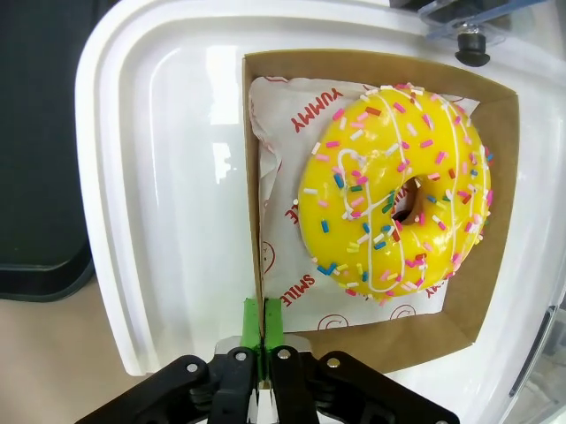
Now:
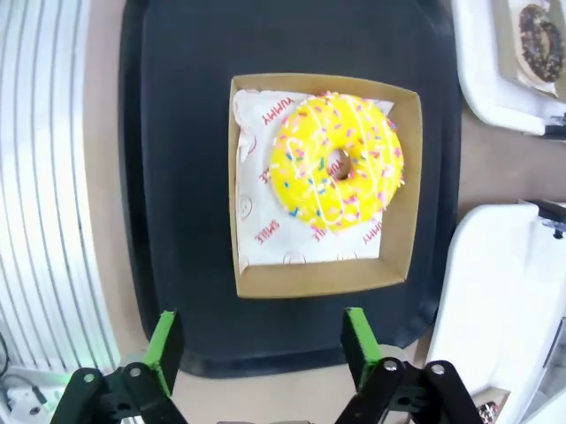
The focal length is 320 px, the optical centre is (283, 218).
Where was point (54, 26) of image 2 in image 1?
out of view
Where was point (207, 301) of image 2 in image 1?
out of view
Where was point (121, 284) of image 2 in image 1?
out of view
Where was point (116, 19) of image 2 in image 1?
out of view
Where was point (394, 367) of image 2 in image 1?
on the gripper
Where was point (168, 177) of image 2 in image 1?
out of view
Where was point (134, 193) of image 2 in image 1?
out of view
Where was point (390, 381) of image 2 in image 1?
on the gripper
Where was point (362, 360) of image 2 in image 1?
on the gripper
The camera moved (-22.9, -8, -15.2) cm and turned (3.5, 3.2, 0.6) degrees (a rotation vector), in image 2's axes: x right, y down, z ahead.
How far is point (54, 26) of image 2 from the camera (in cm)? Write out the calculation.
In image 1: out of view, so can't triangulate
Estimated depth ~ 23.9 cm
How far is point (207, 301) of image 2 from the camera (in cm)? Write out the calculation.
In image 1: out of view, so can't triangulate
Estimated depth ~ 24.3 cm
